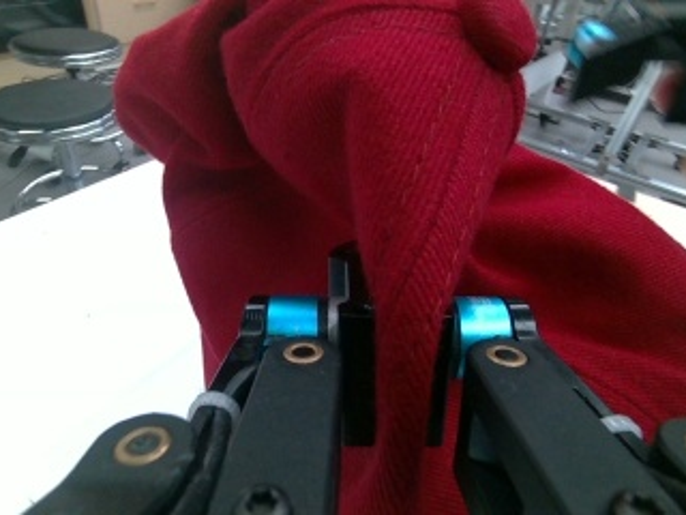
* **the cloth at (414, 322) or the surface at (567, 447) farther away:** the cloth at (414, 322)
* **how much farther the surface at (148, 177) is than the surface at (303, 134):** 40.2 cm
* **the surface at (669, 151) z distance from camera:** 223.6 cm
